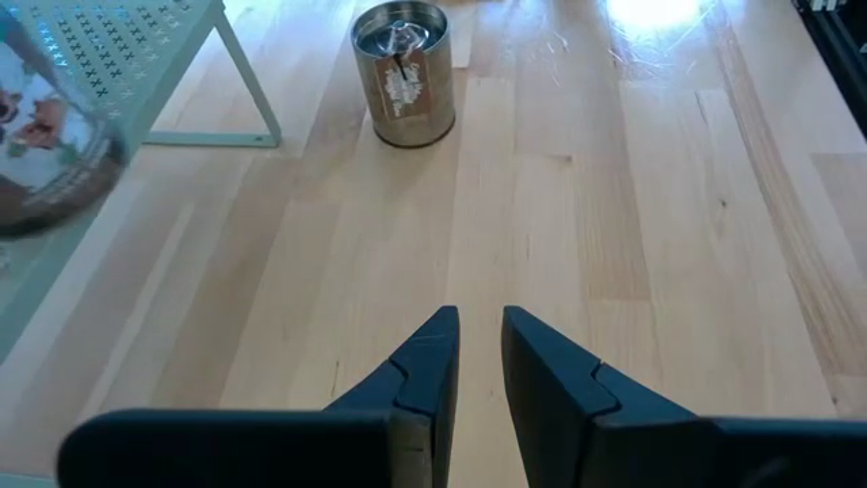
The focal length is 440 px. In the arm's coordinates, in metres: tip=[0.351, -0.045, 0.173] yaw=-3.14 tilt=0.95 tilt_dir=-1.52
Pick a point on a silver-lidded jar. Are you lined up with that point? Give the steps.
Silver-lidded jar: at (401, 42)
Going straight down, the gripper lands at: (474, 451)
Offset right in the image ≈ -0.042 m
Offset up in the image ≈ 0.255 m
Image right, in the arm's axes = (cos(yaw), sin(yaw)) = (cos(-3.14), sin(-3.14)) = (-1.000, -0.002)
Image up, in the arm's axes = (-sin(yaw), cos(yaw)) = (0.002, -1.000)
Move = offset right × image right + offset up × image up = -0.042 × (-1.000, -0.002) + 0.255 × (0.002, -1.000) = (0.043, -0.255) m
Goal = tip + move = (0.351, -0.045) + (0.043, -0.255) = (0.394, -0.300) m
Length of the move = √(0.043² + (-0.255)²) = 0.259 m
Lined up (within 0.02 m)? 0.259 ≥ 0.02, so no
